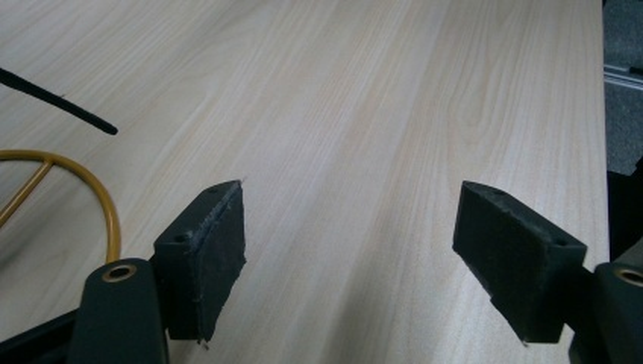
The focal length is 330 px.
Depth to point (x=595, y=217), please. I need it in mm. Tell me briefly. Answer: Measured from the camera, point (x=595, y=217) is 161 millimetres away.
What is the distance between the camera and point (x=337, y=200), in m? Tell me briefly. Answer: Point (x=337, y=200) is at a depth of 0.168 metres.
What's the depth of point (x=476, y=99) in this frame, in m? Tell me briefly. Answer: Along the camera's viewing axis, point (x=476, y=99) is 0.202 metres out.
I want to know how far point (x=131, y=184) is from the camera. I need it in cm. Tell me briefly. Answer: Seen from the camera, point (x=131, y=184) lies at a depth of 17.7 centimetres.
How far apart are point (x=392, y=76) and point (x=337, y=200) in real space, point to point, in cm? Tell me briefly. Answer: Point (x=392, y=76) and point (x=337, y=200) sit about 9.8 centimetres from each other.
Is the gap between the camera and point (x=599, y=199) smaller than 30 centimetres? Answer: yes
